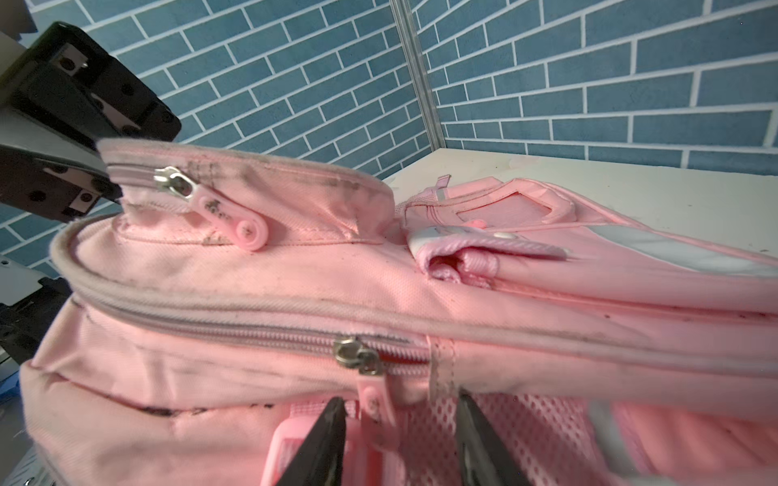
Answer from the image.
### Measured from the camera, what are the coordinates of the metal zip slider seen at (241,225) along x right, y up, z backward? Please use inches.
(-2.5, 0.4, -4.4)

